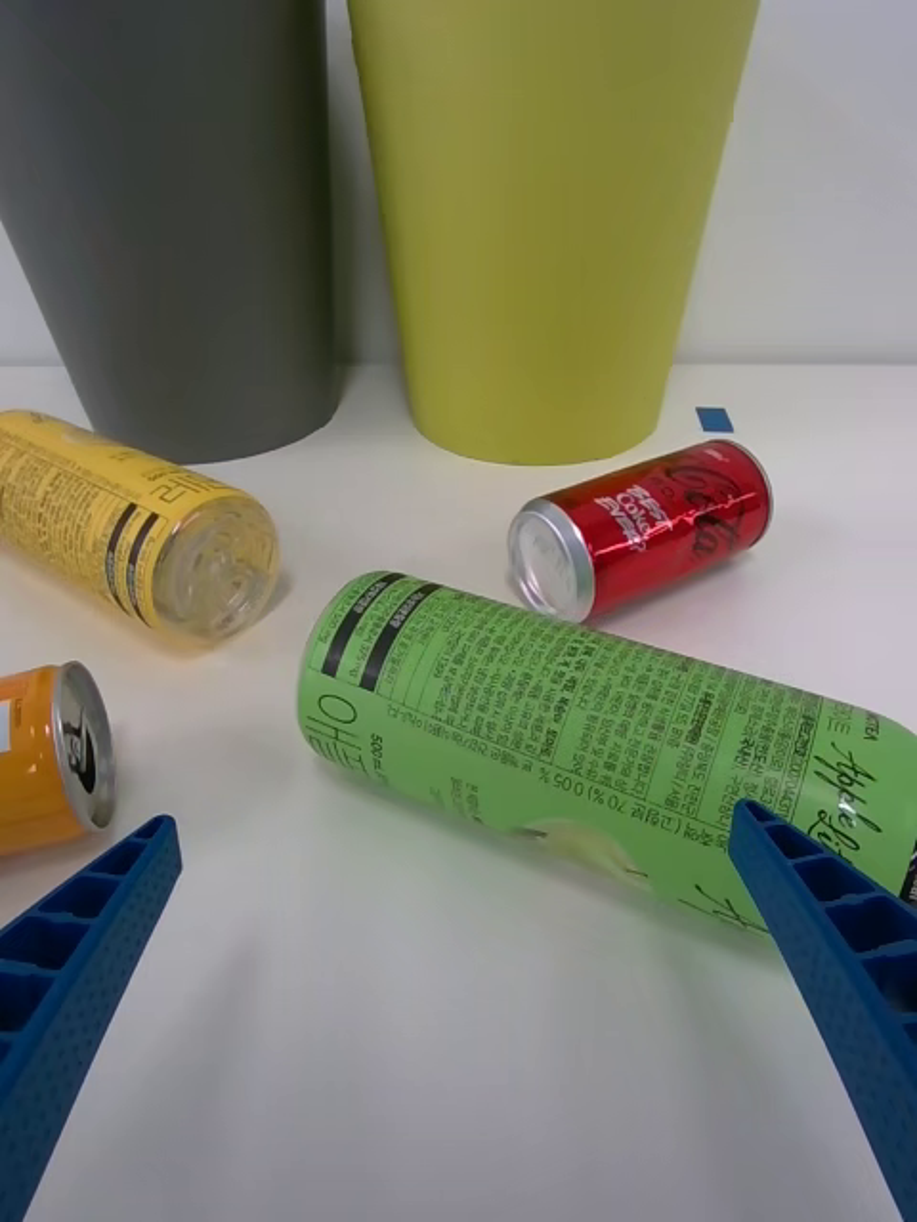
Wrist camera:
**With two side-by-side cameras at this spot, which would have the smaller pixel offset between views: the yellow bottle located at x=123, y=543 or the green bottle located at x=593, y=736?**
the yellow bottle

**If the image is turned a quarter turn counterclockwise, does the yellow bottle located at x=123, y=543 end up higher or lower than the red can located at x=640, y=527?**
lower

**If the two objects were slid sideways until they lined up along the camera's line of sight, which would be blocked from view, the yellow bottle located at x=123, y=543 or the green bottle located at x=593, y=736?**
the yellow bottle

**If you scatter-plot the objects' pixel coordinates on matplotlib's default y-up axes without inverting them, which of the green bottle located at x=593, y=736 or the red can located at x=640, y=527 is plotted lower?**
the red can

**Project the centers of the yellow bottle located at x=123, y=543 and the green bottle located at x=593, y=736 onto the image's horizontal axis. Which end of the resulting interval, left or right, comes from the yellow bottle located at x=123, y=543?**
left

